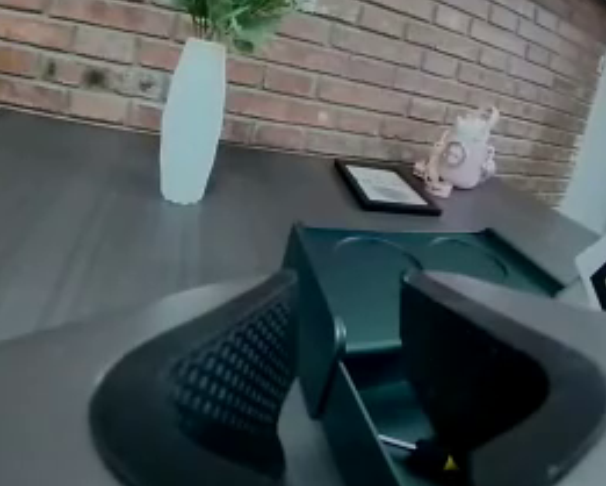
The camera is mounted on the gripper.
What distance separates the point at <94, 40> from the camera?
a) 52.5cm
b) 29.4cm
a)
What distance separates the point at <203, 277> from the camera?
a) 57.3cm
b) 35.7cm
b)
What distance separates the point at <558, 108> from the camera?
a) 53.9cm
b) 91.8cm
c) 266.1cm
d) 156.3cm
b)
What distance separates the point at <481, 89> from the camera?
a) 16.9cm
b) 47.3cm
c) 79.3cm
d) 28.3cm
c)
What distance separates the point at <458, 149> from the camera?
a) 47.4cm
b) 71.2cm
b)
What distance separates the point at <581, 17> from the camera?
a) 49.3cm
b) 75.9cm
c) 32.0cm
b)
